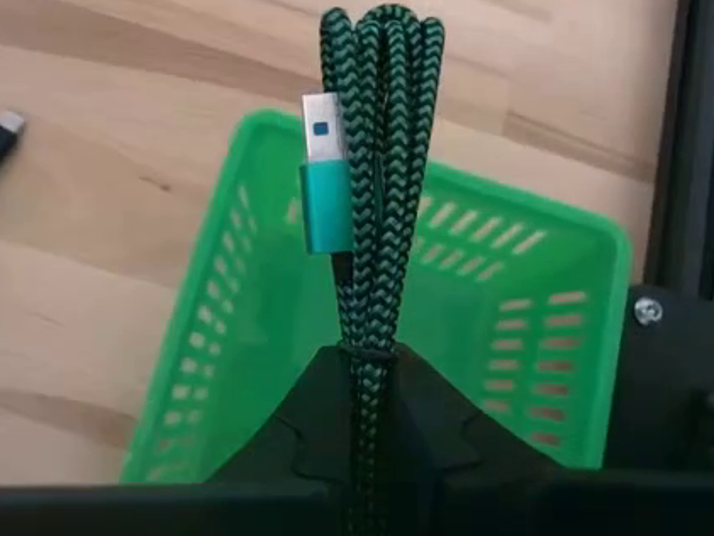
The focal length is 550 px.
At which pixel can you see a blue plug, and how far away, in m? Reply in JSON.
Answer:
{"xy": [323, 136], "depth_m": 0.098}

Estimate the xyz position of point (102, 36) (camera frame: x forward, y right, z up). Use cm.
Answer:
(19.8, -9.5, 8.7)

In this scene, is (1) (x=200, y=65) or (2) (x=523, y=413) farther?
(1) (x=200, y=65)

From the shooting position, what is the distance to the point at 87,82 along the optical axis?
0.636ft

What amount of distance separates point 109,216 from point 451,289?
4.91 inches

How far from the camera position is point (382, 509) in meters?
0.09

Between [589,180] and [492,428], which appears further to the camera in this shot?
[589,180]

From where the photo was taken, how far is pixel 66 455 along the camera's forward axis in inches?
6.65

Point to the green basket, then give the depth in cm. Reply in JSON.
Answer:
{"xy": [511, 340], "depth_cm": 19.1}

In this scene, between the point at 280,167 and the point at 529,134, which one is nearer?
the point at 280,167

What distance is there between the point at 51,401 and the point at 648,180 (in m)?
0.24

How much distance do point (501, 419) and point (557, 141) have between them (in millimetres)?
116

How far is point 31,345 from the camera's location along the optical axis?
173mm

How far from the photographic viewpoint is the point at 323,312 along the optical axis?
194 millimetres

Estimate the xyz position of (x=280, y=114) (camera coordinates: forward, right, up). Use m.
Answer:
(0.143, -0.020, 0.040)

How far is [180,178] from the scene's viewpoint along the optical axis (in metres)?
0.20

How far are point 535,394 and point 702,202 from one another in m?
0.11

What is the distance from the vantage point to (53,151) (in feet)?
0.61

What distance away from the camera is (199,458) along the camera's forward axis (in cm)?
17.4
